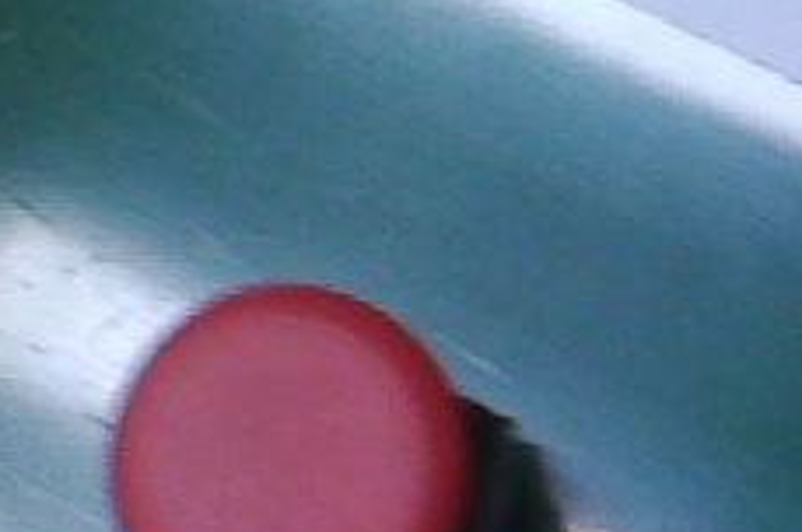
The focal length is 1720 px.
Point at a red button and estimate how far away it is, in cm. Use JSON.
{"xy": [292, 442], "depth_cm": 16.0}
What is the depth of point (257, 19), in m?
0.264
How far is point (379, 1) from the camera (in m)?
0.261
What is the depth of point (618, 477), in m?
0.244
